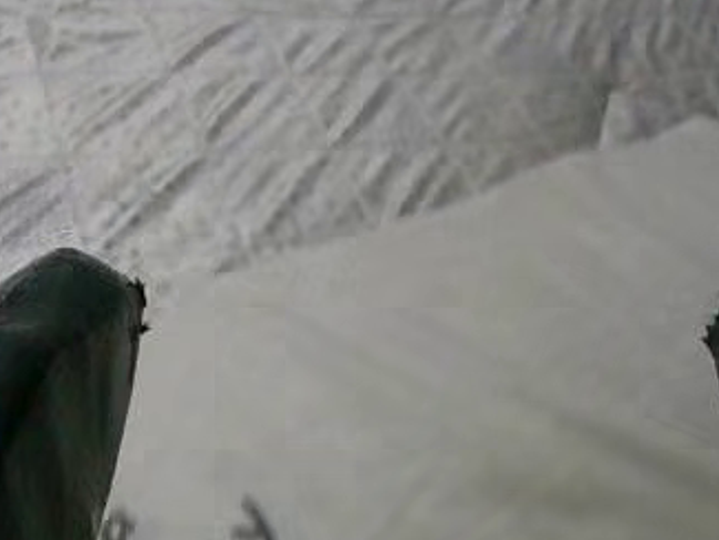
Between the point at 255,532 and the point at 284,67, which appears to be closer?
the point at 255,532

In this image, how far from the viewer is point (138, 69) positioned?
26.60 inches

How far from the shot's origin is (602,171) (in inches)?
19.36

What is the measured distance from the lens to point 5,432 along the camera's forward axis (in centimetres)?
6.6

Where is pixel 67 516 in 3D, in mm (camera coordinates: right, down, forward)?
(-26, 22, 80)

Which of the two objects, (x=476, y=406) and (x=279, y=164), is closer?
(x=476, y=406)

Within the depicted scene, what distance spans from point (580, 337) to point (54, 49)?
19.11 inches

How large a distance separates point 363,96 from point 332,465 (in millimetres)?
458

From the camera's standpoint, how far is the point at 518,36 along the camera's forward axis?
84.0cm

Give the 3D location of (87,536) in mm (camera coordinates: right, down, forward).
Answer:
(-26, 26, 88)

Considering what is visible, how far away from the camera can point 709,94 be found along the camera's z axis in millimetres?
842

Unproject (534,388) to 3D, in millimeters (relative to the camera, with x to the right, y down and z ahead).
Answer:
(63, 43, 330)

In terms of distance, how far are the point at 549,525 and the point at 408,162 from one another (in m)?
0.408

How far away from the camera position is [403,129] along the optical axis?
697mm

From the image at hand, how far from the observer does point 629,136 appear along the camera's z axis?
0.765 m

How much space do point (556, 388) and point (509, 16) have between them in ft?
1.997

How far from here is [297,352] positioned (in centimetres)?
34.4

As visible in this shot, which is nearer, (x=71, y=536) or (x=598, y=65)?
(x=71, y=536)

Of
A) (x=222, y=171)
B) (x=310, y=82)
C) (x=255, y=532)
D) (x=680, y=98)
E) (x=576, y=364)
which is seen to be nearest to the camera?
(x=255, y=532)

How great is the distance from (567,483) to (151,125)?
1.408 feet

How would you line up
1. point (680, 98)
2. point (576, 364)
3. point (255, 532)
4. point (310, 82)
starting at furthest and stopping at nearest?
point (680, 98) > point (310, 82) > point (576, 364) > point (255, 532)

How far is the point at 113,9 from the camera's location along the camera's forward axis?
0.725 m

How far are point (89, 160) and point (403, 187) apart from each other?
0.215 metres
